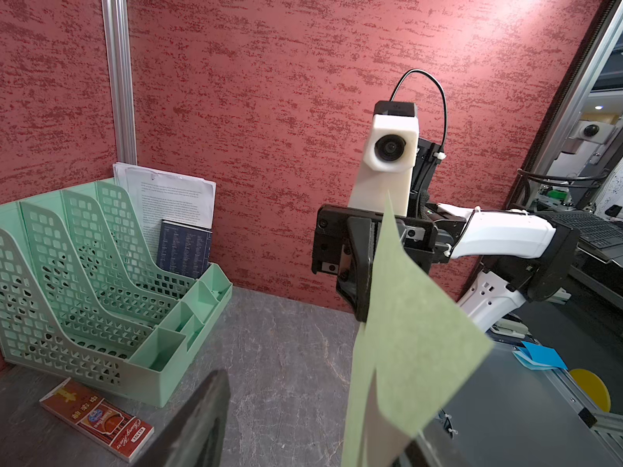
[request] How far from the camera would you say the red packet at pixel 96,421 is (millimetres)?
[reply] 415
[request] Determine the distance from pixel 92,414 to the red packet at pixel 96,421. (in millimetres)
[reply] 15
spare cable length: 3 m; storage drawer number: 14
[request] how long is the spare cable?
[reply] the spare cable is 3 m long.
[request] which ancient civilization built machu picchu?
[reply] the inca
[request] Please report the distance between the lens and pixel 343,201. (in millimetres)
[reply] 719
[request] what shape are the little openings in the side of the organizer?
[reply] small and rounded
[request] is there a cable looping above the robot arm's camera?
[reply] yes, a thin black cable loops above it.
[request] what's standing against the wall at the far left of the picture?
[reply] it's a light green plastic file organizer with compartments.
